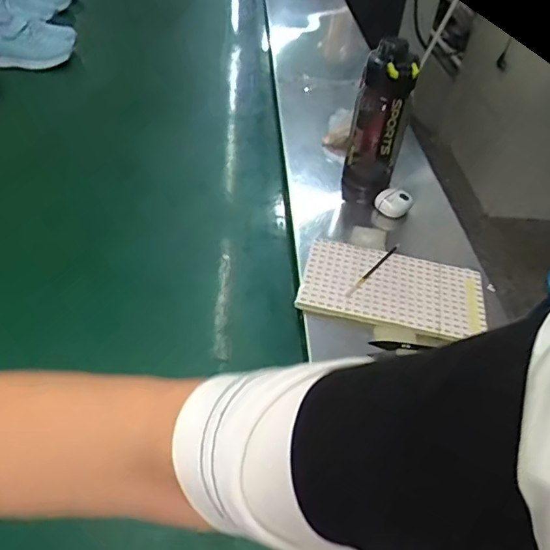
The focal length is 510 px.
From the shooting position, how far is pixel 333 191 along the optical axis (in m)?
0.826

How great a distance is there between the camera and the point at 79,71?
1.077 m

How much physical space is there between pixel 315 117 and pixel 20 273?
54.1 centimetres

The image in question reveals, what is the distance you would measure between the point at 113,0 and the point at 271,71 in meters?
0.796

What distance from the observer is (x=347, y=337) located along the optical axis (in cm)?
54.0

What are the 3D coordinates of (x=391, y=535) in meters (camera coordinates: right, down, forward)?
(0.048, 0.108, 0.212)

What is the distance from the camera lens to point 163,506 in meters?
0.251

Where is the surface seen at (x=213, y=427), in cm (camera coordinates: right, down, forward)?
(-2.7, 6.8, 22.7)

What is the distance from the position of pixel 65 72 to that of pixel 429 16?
1574mm

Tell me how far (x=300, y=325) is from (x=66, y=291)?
338 mm

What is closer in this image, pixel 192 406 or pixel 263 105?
pixel 192 406

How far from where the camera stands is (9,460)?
9.69 inches

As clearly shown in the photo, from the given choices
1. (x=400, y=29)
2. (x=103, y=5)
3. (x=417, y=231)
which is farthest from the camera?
(x=400, y=29)

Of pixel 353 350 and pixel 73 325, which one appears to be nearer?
pixel 353 350

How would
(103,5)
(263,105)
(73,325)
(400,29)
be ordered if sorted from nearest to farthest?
(73,325), (263,105), (103,5), (400,29)

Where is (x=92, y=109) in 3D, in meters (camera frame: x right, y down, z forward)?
(-0.395, -0.357, 1.103)

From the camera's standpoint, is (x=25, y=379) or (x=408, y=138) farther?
(x=408, y=138)

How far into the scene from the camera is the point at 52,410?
0.809ft

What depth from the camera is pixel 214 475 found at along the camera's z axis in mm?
221

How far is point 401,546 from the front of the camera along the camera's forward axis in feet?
0.693

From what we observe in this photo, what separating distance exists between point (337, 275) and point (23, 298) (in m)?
0.437

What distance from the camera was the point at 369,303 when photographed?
1.887ft

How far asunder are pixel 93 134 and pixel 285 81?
42.8 cm
